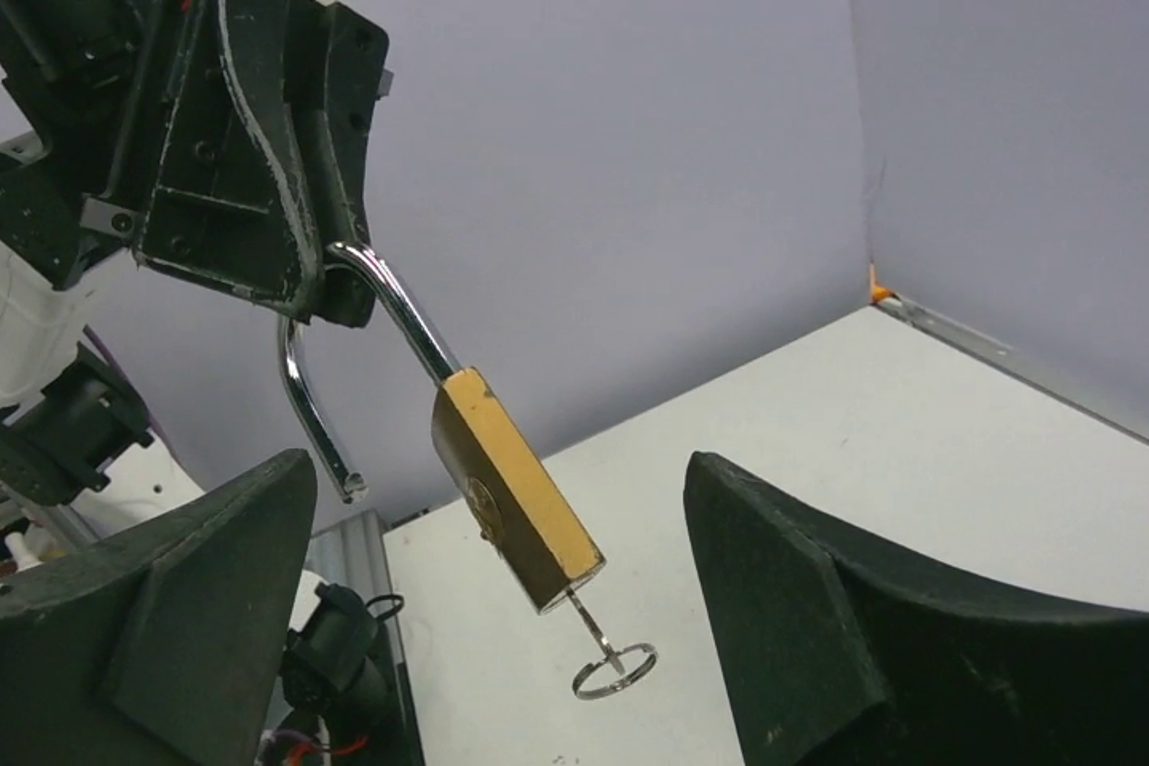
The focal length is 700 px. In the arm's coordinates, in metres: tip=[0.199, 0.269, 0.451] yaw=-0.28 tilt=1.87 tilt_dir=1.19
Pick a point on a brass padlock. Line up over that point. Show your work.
Brass padlock: at (538, 535)
Where the gripper would land: (498, 467)
Offset right in the picture ~ 0.008 m
Offset up in the picture ~ -0.021 m
Picture right, in the arm's axes = (cos(yaw), sin(yaw)) = (cos(-0.28), sin(-0.28)) = (0.961, -0.276)
Picture up, in the arm's axes = (-sin(yaw), cos(yaw)) = (0.276, 0.961)
Move = offset right * picture right + offset up * picture up = 0.008 * (0.961, -0.276) + (-0.021) * (0.276, 0.961) = (0.002, -0.022) m
New position = tip + move = (0.199, 0.269) + (0.002, -0.022) = (0.201, 0.247) m
Distance to move = sqrt(0.002**2 + (-0.022)**2) = 0.022 m
Already lined up (within 0.02 m)? 0.022 >= 0.02, so no
